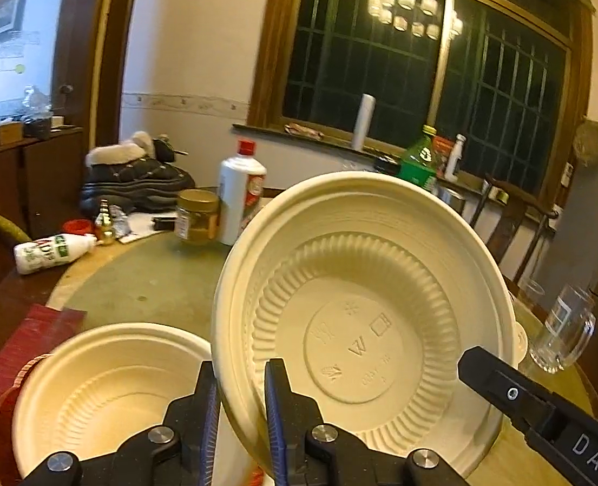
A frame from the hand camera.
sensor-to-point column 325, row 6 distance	1602 mm
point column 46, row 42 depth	1022 mm
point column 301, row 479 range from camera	61 mm
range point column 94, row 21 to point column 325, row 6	1242 mm
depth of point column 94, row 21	1105 mm
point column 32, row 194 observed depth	1047 mm
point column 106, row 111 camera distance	1469 mm
